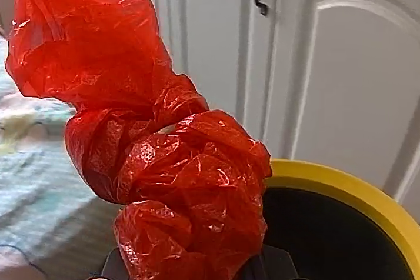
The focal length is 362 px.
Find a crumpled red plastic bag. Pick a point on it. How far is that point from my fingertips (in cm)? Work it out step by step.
Where the fingertips would meet: at (201, 230), depth ≈ 12.9 cm
Crumpled red plastic bag: at (167, 156), depth ≈ 9.3 cm
Forward = object depth − fingertip depth = 9.3 − 12.9 = -3.6 cm
Right of the fingertips ≈ -0.9 cm
Down from the fingertips ≈ -3.0 cm
Total distance = √(forward² + right² + down²) = √((-3.6)² + (-0.9)² + (-3.0)²) = 4.8 cm
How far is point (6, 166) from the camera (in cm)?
27.6
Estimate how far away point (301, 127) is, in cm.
65.9
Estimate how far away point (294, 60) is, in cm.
60.9
